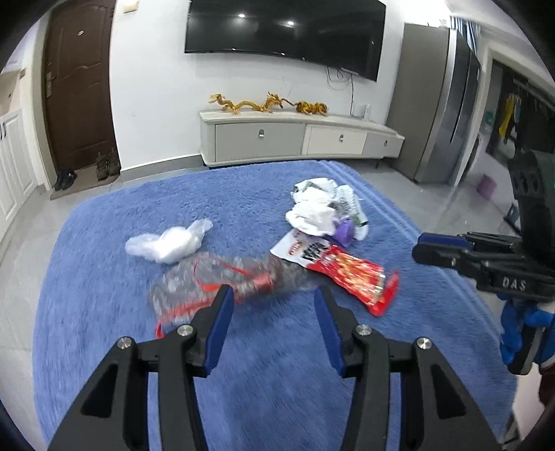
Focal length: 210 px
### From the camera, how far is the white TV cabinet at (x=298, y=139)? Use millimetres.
1288 mm

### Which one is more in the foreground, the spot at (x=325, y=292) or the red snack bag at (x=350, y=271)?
The spot at (x=325, y=292)

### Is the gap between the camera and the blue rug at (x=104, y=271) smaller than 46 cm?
Yes

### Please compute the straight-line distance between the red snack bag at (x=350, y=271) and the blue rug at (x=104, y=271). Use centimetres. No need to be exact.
28 cm

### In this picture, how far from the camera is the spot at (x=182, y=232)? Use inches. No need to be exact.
8 in

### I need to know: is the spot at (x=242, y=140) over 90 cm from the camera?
Yes

